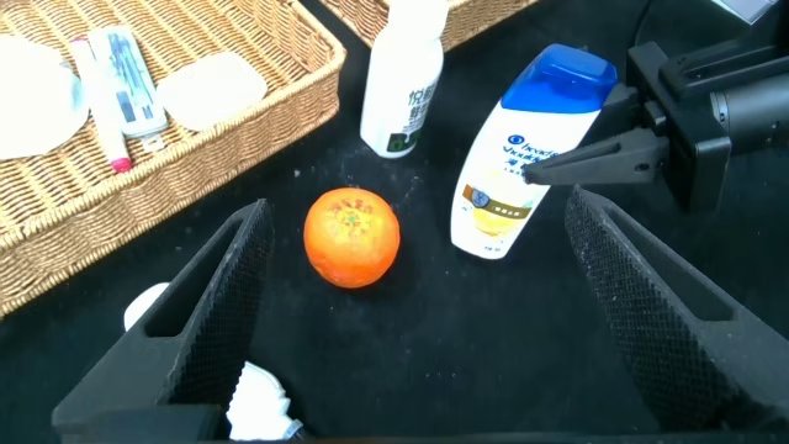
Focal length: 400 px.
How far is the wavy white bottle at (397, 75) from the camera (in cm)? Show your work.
True size ≈ 5.6 cm
Edges: (368, 71), (436, 82)
Apparent size = √((436 − 368)² + (82 − 71)²) = 69 px
Depth = focal length × true size ÷ apparent size = 400 × 5.6 ÷ 69 = 32.5 cm
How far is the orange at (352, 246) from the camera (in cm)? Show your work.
True size ≈ 7.2 cm
Edges: (352, 189), (352, 287)
Apparent size = 287 − 189 = 98 px
Depth = focal length × true size ÷ apparent size = 400 × 7.2 ÷ 98 = 29.4 cm
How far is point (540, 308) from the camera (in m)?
0.341
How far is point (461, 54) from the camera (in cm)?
47.7
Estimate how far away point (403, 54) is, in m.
0.297
